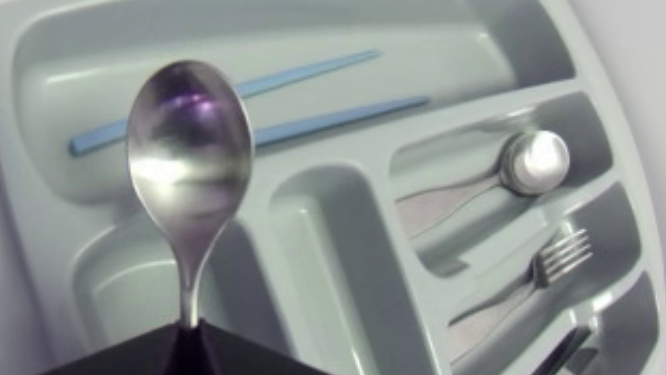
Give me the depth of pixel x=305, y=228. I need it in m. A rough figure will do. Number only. 0.19
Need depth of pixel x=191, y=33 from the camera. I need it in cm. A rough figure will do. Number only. 20
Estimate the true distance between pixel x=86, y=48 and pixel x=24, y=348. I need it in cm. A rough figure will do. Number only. 12
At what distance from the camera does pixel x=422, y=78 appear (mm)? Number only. 293
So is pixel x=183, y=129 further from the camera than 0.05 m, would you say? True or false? True
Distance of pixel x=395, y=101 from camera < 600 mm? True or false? True
